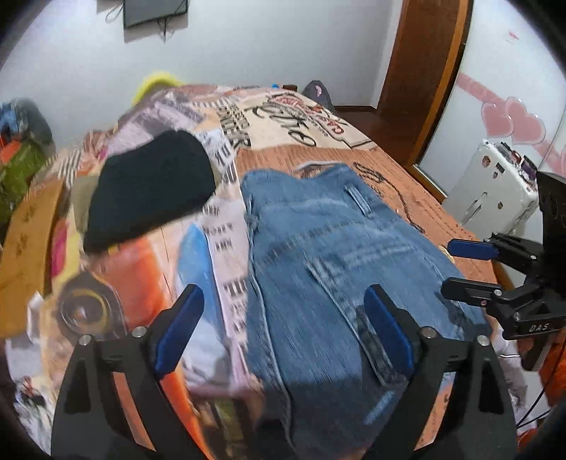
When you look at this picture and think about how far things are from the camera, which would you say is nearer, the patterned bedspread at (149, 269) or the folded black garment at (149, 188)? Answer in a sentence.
Of the patterned bedspread at (149, 269) and the folded black garment at (149, 188), the shallower in depth is the patterned bedspread.
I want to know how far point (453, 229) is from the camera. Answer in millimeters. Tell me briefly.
Point (453, 229) is at a depth of 353 millimeters.
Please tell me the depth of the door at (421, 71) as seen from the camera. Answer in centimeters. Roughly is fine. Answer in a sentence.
The range from the camera to the door at (421, 71) is 125 centimeters.
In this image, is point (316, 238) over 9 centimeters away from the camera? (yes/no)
Yes.
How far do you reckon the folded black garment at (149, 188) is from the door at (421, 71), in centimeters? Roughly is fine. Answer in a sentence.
The door at (421, 71) lies at a distance from the folded black garment at (149, 188) of about 217 centimeters.
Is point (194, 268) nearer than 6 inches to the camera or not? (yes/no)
No.
